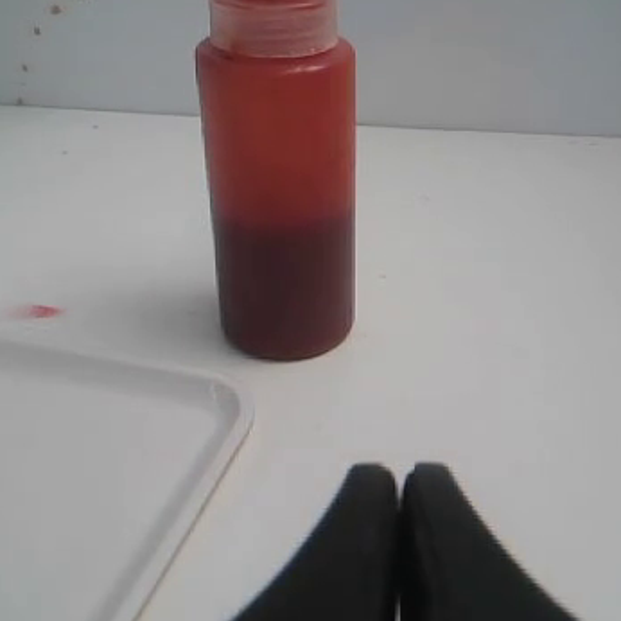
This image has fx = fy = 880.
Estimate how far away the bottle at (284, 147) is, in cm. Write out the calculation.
Actual size ~ 6.8 cm
Edges: (205, 147), (354, 147)
Size in pixels = 354 - 205 = 149 px
Depth = focal length * actual size / size in pixels = 880 * 6.8 / 149 = 40.2 cm
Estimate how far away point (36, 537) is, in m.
0.347
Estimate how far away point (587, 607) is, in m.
0.328
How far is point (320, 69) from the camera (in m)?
0.376
